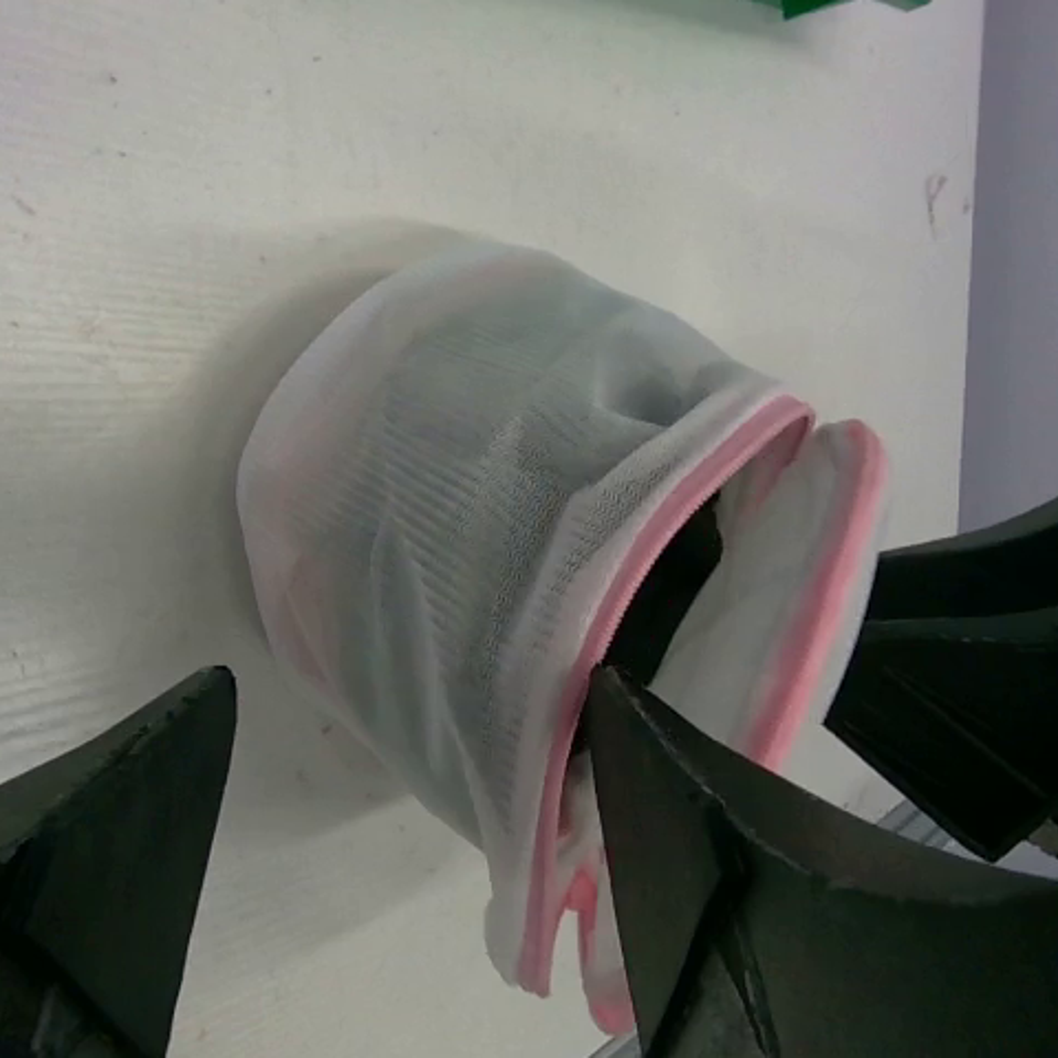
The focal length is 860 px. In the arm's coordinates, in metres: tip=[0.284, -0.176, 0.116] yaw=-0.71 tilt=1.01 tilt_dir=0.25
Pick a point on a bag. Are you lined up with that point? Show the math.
Bag: pixel (479, 554)
Going straight down, the gripper lands at: (156, 602)
Offset right in the picture ≈ 0.019 m
Offset up in the picture ≈ 0.020 m
Picture right, in the arm's axes = (cos(yaw), sin(yaw)) = (cos(-0.71), sin(-0.71)) = (0.758, -0.652)
Picture up, in the arm's axes = (-sin(yaw), cos(yaw)) = (0.652, 0.758)
Move = offset right × picture right + offset up × picture up = 0.019 × (0.758, -0.652) + 0.020 × (0.652, 0.758) = (0.027, 0.003) m
Target = tip + move = (0.284, -0.176) + (0.027, 0.003) = (0.311, -0.173) m
Distance to move = √(0.027² + 0.003²) = 0.027 m
Lined up (within 0.02 m)? 0.027 ≥ 0.02, so no
